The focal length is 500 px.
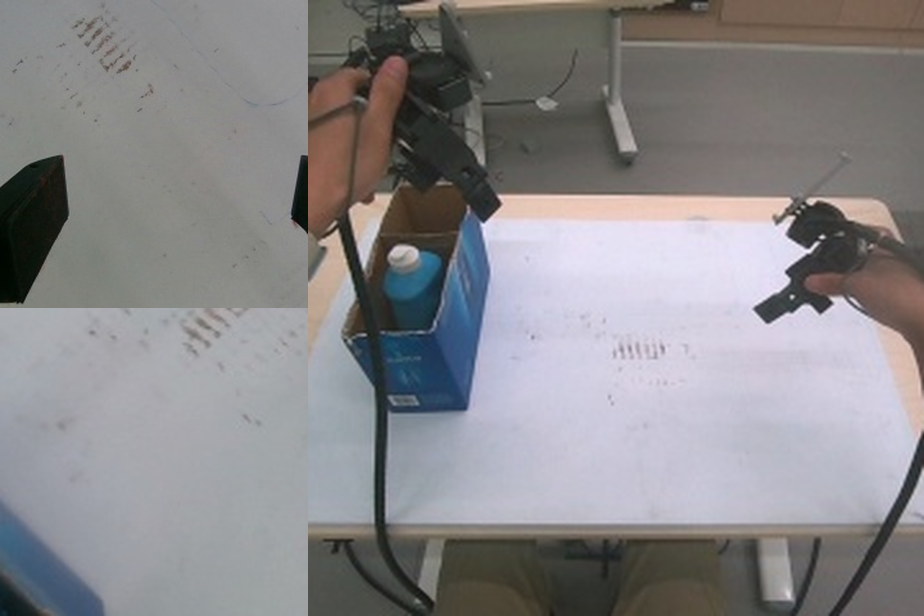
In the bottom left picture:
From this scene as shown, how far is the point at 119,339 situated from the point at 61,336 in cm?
4.5

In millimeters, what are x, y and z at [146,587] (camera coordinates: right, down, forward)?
(-6, 95, 383)

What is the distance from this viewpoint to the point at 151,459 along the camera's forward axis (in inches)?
15.33

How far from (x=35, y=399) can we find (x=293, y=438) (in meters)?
0.201

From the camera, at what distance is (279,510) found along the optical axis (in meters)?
0.404

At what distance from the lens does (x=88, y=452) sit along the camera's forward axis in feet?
1.253

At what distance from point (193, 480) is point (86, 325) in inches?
5.71

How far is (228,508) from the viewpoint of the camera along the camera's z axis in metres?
0.397

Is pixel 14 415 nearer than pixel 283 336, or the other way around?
pixel 14 415

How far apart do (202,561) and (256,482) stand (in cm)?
7.3

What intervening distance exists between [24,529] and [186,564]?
0.126 metres

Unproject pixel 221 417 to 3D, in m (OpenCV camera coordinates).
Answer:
(0.050, -0.034, 0.401)

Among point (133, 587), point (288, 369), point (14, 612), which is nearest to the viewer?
point (14, 612)

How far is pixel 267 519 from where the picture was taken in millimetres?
402

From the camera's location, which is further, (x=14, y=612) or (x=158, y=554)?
(x=158, y=554)

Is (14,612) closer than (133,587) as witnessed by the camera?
Yes

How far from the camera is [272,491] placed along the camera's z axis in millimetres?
404

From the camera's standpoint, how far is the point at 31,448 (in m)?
0.375

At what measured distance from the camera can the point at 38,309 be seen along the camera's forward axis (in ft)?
1.253

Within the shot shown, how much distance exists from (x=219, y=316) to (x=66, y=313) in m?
0.119

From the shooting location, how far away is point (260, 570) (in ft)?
1.307

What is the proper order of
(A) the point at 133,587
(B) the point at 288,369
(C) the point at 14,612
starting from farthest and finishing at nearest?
1. (B) the point at 288,369
2. (A) the point at 133,587
3. (C) the point at 14,612

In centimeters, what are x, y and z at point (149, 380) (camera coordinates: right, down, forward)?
(-0.5, -6.2, 39.3)
